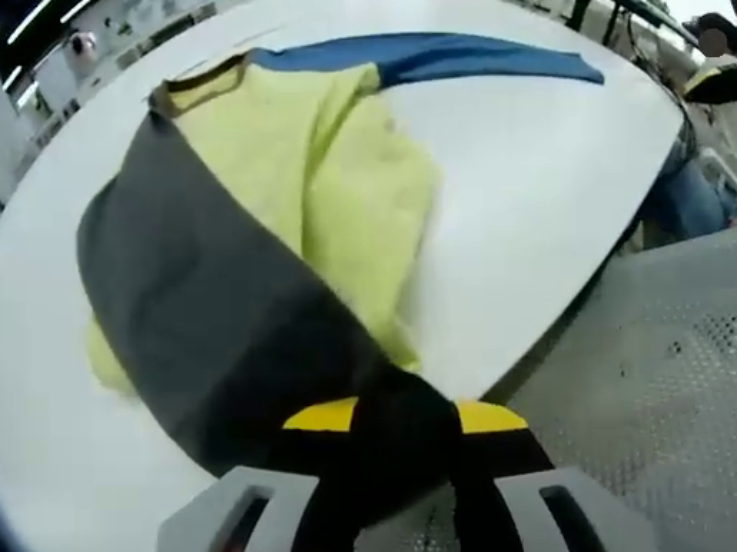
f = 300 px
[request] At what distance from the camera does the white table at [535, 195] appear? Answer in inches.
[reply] The picture puts the white table at [535, 195] at a depth of 6.4 in.
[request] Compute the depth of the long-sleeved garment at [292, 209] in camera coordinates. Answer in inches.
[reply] The distance between the lens and the long-sleeved garment at [292, 209] is 5.7 in.
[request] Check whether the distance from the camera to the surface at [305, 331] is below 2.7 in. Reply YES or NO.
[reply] NO.
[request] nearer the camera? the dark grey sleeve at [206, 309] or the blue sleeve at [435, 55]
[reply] When the dark grey sleeve at [206, 309] and the blue sleeve at [435, 55] are compared by distance to the camera, the closer is the dark grey sleeve.
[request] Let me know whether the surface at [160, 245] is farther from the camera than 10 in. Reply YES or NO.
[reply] NO.
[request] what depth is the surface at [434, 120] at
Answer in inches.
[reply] Seen from the camera, the surface at [434, 120] lies at a depth of 8.0 in.
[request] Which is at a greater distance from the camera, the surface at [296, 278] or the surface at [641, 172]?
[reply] Comparing the surface at [296, 278] with the surface at [641, 172], the object at greater depth is the surface at [641, 172].
